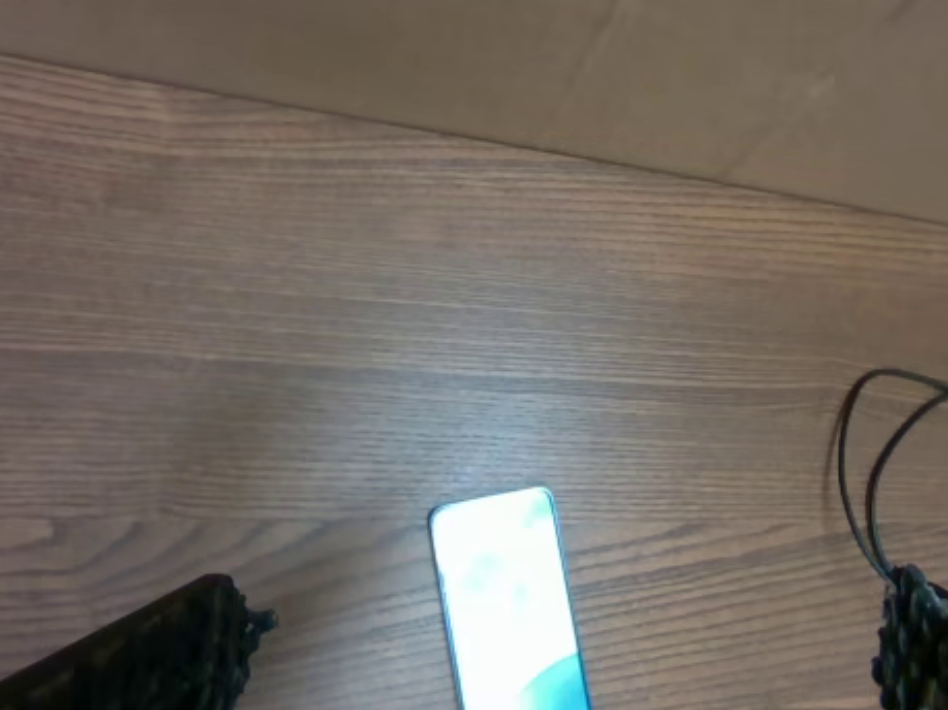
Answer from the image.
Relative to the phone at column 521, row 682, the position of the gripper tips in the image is higher.
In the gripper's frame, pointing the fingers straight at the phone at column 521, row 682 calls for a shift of 2.9 cm left and 26.0 cm down.
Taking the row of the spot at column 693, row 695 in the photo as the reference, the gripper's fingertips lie above it.
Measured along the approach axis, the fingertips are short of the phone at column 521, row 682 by 19.9 cm.
